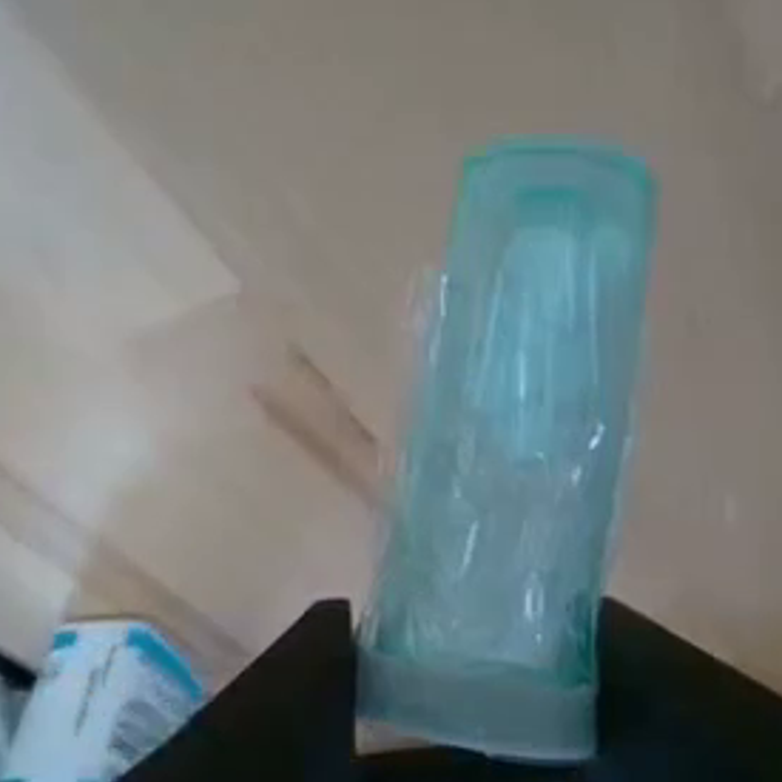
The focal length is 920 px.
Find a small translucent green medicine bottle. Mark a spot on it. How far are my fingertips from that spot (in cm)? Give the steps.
Where the fingertips would meet: at (488, 640), depth ≈ 10.9 cm
Small translucent green medicine bottle: at (516, 433), depth ≈ 9.7 cm
Ahead = object depth - fingertip depth = 9.7 - 10.9 = -1.2 cm
Right of the fingertips ≈ 0.2 cm
Down from the fingertips ≈ -2.4 cm
Straight-line distance = √(ahead² + right² + down²) = √((-1.2)² + 0.2² + (-2.4)²) = 2.7 cm
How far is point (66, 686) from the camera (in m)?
0.28
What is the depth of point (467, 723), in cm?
9.3
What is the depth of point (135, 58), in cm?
14.2
